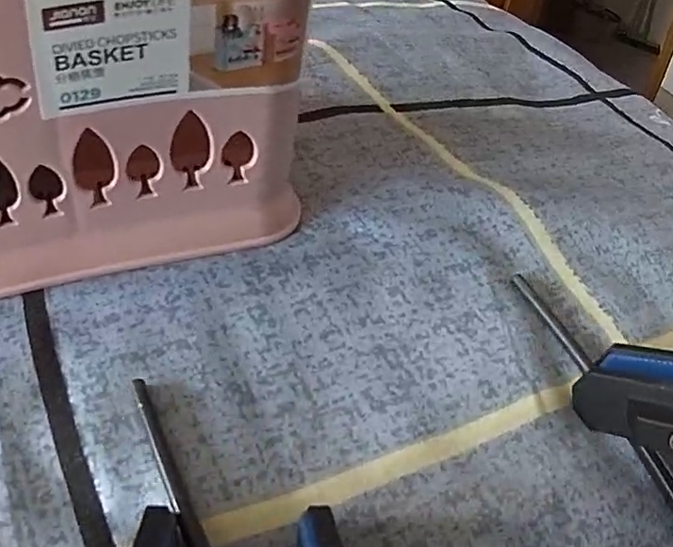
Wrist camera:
[request] What's the camera depth reading for point (148, 329)? [inches] A rough figure will do. Tell me briefly.
[reply] Looks like 6 inches.
[request] What's the camera depth reading for point (255, 147)? [inches] A rough figure will do. Tell me briefly.
[reply] Looks like 7 inches.
[request] What's the camera depth reading for point (277, 417)? [inches] A rough figure will do. Tell me briefly.
[reply] Looks like 6 inches.
[request] What's the camera depth reading for point (445, 23)? [inches] A rough figure will do. Tell me briefly.
[reply] Looks like 15 inches.
[request] What's the camera depth reading for point (438, 49)? [inches] A rough figure will do. Tell me briefly.
[reply] Looks like 13 inches.
[request] What's the camera depth reading for point (17, 530)? [inches] A rough figure will do. Tell me briefly.
[reply] Looks like 4 inches.
[request] What distance separates point (277, 417) from point (17, 530)? [inches] A rough figure will do. Tell me briefly.
[reply] Estimated: 3 inches.
